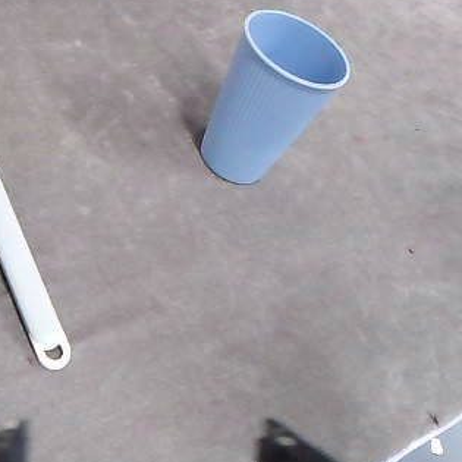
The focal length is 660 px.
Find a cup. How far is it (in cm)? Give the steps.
Location: (275, 109)
Opposite edges: (223, 84), (313, 116)
Span in pixels = √((313 - 223)² + (116 - 84)²) = 96 px
Actual span ≈ 7.0 cm
Distance from the camera = focal length × actual span / span in pixels = 660 × 7.0 / 96 = 48.1 cm
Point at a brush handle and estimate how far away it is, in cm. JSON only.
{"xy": [37, 311], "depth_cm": 38.1}
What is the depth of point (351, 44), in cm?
72.9
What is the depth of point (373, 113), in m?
0.662
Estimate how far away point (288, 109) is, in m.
0.451
